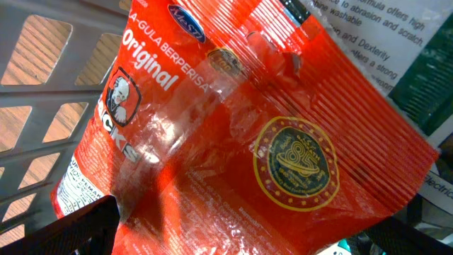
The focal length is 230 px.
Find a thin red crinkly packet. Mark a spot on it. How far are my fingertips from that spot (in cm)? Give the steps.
Where the fingertips would meet: pixel (225, 209), depth ≈ 9.5 cm
Thin red crinkly packet: pixel (252, 151), depth ≈ 6.8 cm
Ahead = object depth − fingertip depth = 6.8 − 9.5 = -2.7 cm
Right of the fingertips ≈ 0.8 cm
Down from the fingertips ≈ -2.7 cm
Distance = √(ahead² + right² + down²) = √((-2.7)² + 0.8² + (-2.7)²) = 3.9 cm
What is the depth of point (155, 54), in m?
0.065
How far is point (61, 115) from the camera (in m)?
0.095
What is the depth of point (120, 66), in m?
0.070
